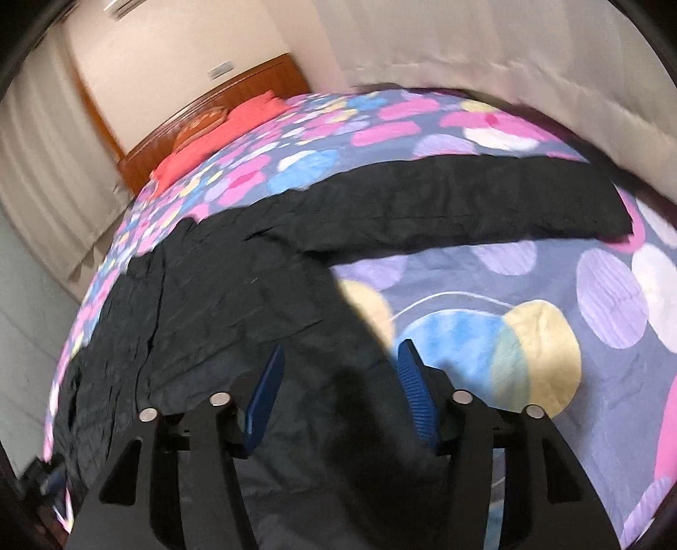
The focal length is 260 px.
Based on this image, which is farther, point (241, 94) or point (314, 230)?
point (241, 94)

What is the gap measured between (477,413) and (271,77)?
6.305ft

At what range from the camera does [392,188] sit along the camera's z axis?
24.4cm

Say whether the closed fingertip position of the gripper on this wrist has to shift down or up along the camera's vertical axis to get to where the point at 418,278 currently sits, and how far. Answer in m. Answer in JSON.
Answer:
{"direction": "up", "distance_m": 0.042}

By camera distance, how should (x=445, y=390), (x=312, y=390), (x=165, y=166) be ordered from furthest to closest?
(x=165, y=166) → (x=312, y=390) → (x=445, y=390)

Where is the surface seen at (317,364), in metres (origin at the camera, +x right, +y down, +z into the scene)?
(-0.016, 0.051, 0.162)

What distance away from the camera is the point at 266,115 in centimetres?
108.3

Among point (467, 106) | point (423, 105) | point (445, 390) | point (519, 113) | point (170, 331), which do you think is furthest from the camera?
point (423, 105)

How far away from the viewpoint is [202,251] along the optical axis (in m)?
0.333

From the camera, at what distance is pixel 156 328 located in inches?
10.76

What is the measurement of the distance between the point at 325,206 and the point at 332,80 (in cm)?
119.7

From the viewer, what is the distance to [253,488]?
0.116 m

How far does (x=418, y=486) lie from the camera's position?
10.0 centimetres

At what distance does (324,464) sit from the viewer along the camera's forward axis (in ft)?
0.397

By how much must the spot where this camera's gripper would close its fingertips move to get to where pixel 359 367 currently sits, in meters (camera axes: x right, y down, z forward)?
(0.009, 0.014, 0.025)

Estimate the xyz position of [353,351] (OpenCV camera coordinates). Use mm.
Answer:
(7, 43, 163)

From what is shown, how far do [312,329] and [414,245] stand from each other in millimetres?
114

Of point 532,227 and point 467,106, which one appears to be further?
point 467,106

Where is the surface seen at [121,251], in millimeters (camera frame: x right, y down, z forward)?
(-864, -130, 735)

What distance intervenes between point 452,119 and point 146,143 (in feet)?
6.248

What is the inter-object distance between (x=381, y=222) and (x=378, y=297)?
65 mm

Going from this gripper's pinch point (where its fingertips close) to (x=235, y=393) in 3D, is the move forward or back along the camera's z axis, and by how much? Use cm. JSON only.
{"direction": "back", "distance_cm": 5.1}

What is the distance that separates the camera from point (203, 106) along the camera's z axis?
1239 mm

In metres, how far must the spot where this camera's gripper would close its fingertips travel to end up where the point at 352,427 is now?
0.045

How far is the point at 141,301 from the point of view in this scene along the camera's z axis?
0.330 metres

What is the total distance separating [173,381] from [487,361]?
0.252 metres
